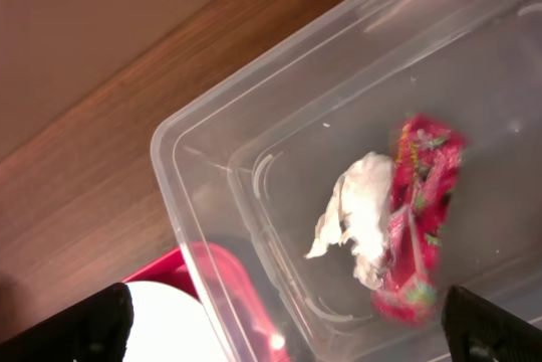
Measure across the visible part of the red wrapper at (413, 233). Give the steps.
Real span ≈ 14.6 cm
Opposite edges: (397, 317), (436, 121)
Span in pixels = sqrt((436 - 397)^2 + (317 - 121)^2) = 200 px
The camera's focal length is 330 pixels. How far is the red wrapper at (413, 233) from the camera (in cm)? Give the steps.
Distance = focal length * real span / span in pixels = 330 * 14.6 / 200 = 24.1 cm
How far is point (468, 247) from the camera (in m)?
0.235
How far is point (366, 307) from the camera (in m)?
0.247
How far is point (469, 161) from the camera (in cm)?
24.1
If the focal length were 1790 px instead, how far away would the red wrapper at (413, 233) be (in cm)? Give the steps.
Distance = focal length * real span / span in pixels = 1790 * 14.6 / 200 = 130.7 cm
